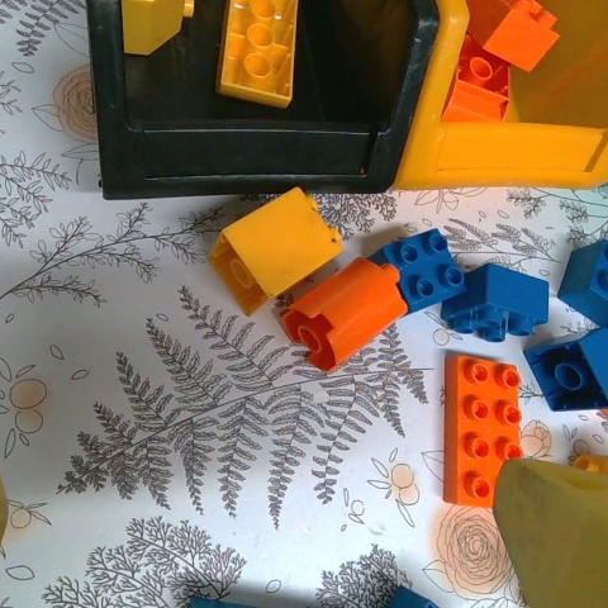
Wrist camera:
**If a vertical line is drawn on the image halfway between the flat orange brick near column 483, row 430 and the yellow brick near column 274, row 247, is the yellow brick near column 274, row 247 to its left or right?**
left

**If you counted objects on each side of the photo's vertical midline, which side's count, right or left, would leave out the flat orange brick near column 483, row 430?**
left

